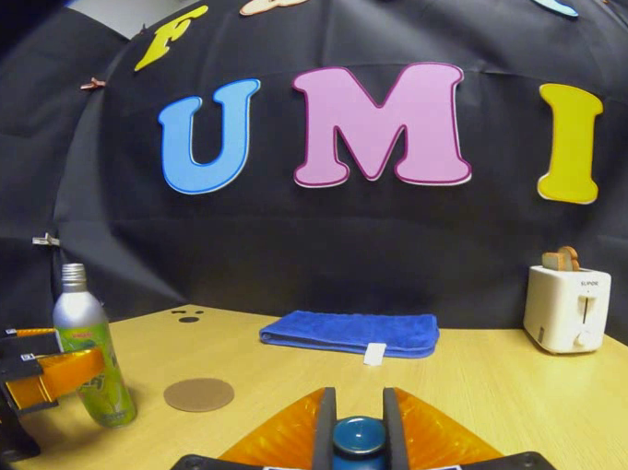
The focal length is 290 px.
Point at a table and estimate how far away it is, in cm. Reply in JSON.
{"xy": [503, 394], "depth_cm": 33.8}
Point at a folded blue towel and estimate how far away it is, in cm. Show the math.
Position in the image: (349, 334)
Edge pixels: (260, 331), (438, 337)
Apparent size = √((438 - 260)² + (337 - 331)²) = 178 px
Real size ≈ 37.1 cm
Depth = focal length · real size / apparent size = 290 · 37.1 / 178 = 60.4 cm
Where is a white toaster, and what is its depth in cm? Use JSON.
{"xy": [567, 307], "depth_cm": 42.1}
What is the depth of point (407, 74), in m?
0.53
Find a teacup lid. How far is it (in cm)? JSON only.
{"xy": [357, 458], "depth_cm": 8.9}
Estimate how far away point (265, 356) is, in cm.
50.5
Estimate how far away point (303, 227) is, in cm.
69.5
